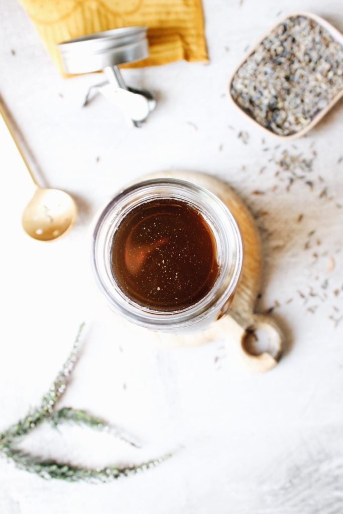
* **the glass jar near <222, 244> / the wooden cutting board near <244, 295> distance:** 8.0 centimetres.
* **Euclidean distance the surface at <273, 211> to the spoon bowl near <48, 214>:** 16.9 centimetres.
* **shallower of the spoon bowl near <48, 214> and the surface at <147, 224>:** The surface at <147, 224>.
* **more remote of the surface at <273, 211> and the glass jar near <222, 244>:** The surface at <273, 211>.
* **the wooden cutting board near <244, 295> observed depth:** 46.3 centimetres.
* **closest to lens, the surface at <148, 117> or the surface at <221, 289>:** The surface at <221, 289>.
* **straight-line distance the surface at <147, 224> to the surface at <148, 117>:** 12.0 centimetres.
